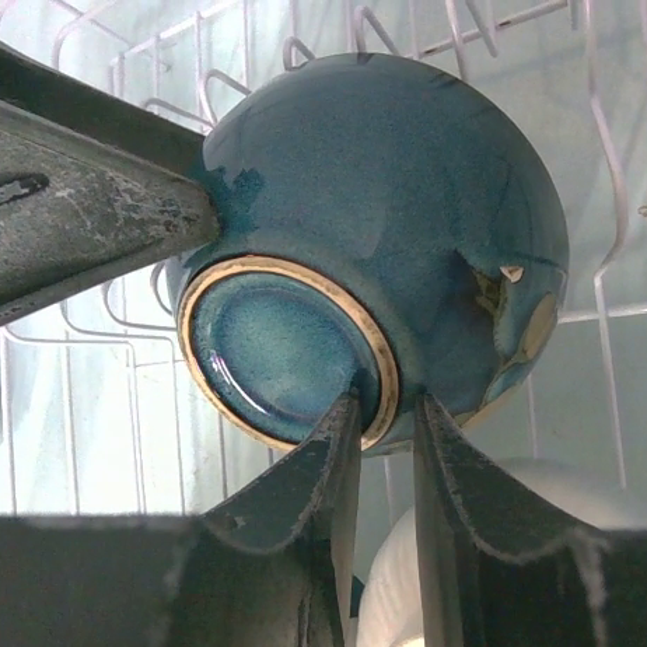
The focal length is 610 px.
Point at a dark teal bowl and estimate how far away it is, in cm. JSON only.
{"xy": [373, 283], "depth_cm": 13.3}
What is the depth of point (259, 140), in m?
0.143
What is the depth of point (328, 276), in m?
0.133
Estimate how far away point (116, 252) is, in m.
0.132
